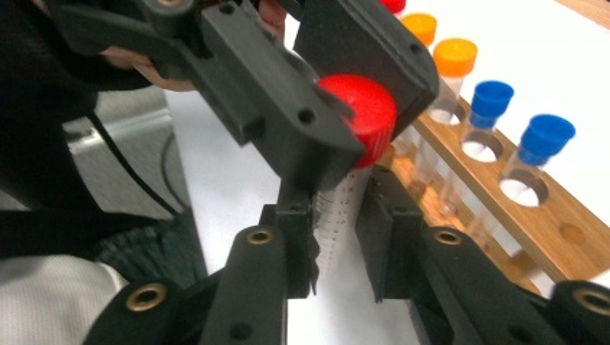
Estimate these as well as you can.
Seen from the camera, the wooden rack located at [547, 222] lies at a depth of 14 cm.
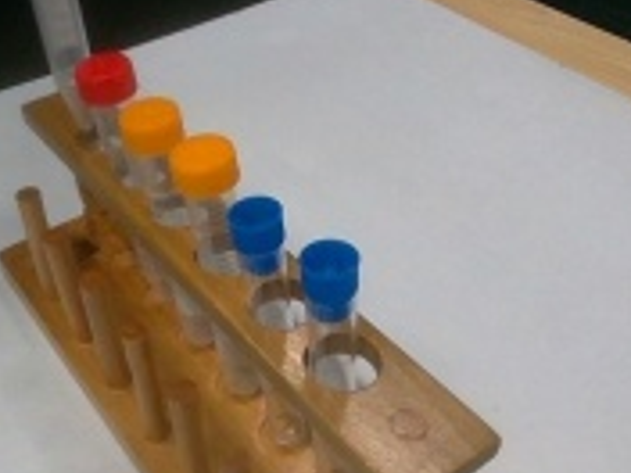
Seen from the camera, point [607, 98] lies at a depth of 51 cm.
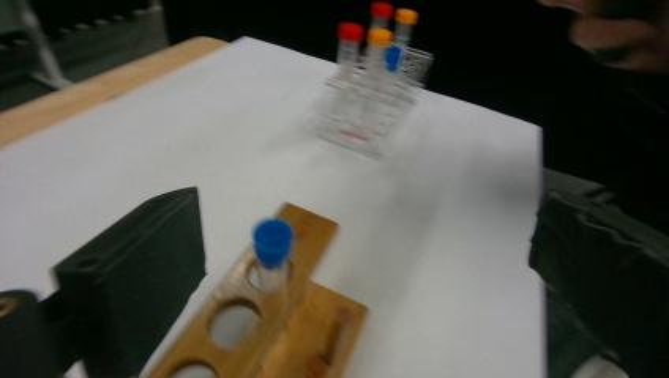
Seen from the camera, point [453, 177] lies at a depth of 38 cm.
